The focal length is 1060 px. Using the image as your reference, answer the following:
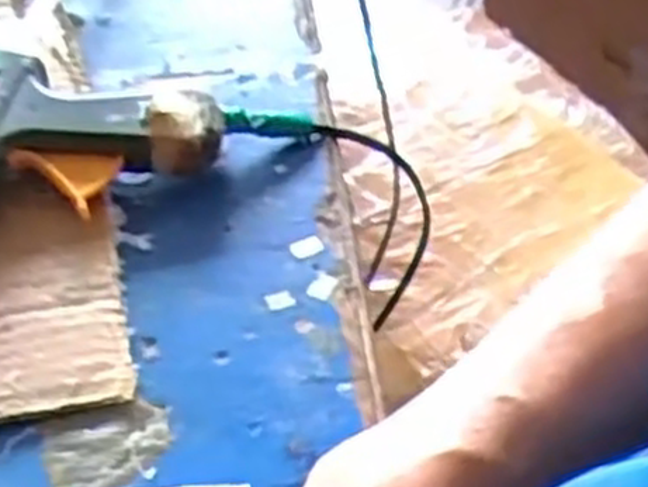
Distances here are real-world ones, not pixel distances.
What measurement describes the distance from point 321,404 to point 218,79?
0.19 metres

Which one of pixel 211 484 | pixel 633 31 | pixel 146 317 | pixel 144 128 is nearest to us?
pixel 211 484

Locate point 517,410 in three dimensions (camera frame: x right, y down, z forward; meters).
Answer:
(0.057, 0.049, 0.304)

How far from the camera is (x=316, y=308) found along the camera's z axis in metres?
0.39

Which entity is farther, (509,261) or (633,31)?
(633,31)

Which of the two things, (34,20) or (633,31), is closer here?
(34,20)

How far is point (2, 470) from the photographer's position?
0.35 metres

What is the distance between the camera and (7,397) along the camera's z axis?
14.28 inches

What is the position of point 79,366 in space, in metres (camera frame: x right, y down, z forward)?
(-0.085, 0.043, 0.372)

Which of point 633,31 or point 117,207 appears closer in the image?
point 117,207

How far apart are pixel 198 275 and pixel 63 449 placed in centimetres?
8.7

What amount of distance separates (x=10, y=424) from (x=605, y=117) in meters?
0.55

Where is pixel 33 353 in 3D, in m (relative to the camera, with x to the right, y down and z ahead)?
(-0.102, 0.039, 0.375)

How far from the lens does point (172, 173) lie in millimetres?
437

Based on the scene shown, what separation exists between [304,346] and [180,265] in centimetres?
6.4

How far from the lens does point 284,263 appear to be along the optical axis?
0.41 meters

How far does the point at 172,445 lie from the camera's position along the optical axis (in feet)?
1.15

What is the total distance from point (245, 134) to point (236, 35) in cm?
8.9

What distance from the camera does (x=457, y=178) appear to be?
2.452ft

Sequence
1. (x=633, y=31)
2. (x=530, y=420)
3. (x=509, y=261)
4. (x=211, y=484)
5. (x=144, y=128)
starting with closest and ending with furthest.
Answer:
(x=530, y=420) < (x=211, y=484) < (x=144, y=128) < (x=509, y=261) < (x=633, y=31)

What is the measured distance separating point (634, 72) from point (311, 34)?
78.6 cm

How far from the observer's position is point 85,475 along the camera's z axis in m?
0.34

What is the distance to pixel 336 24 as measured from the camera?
3.118 feet
